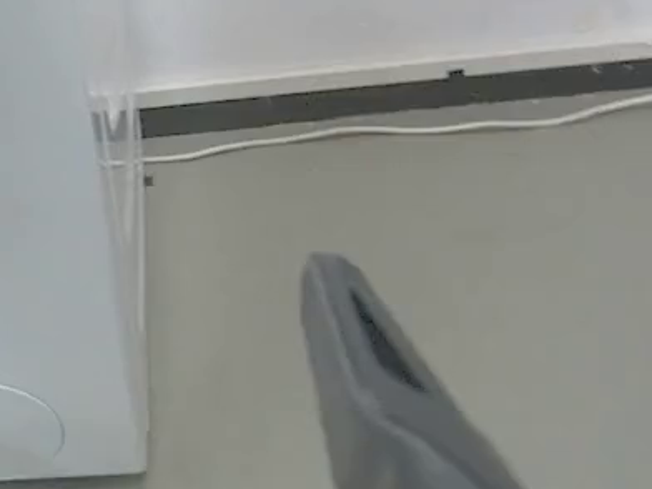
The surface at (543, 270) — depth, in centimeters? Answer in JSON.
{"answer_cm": 87.6}

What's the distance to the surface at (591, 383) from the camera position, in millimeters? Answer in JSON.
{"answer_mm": 765}

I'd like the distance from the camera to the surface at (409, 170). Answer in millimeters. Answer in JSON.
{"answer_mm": 1009}

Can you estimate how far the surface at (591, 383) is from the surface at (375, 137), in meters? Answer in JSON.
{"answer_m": 0.426}

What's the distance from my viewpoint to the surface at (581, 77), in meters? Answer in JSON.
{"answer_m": 1.114}

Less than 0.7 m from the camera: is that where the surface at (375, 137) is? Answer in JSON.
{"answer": false}

